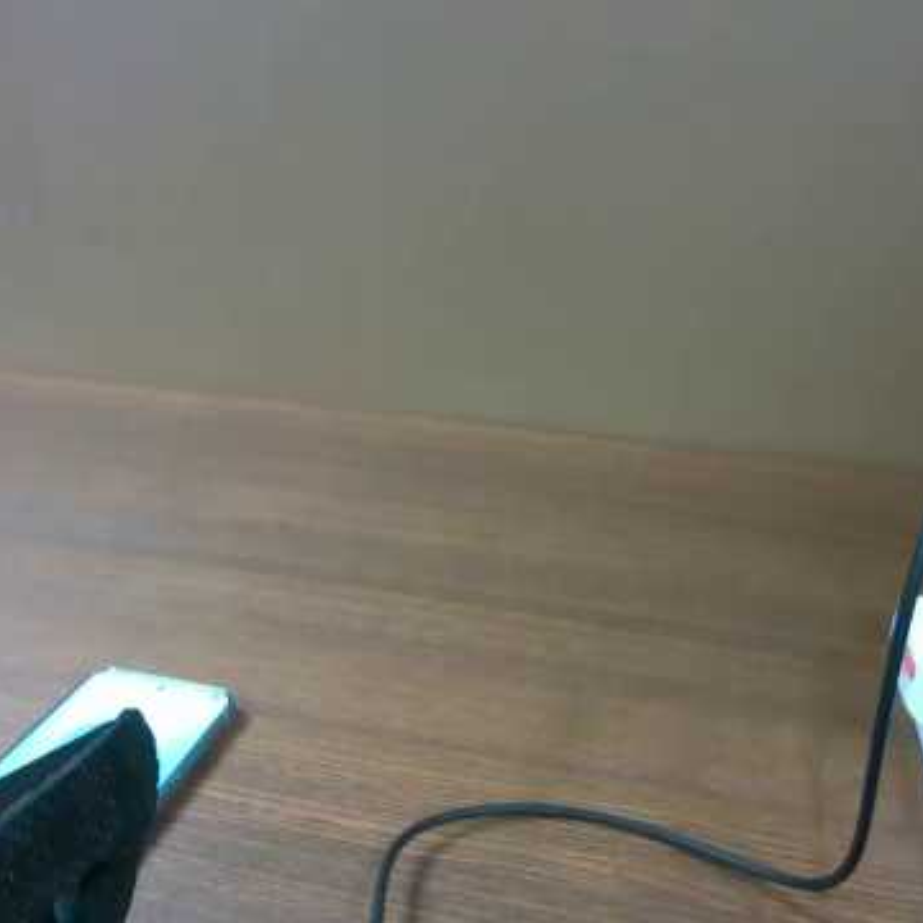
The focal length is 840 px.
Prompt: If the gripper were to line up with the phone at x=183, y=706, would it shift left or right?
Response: Left

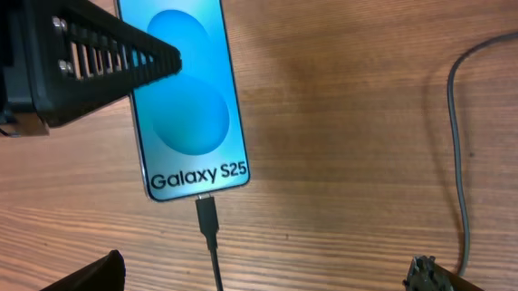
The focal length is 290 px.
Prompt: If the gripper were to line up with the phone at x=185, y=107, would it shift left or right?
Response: Left

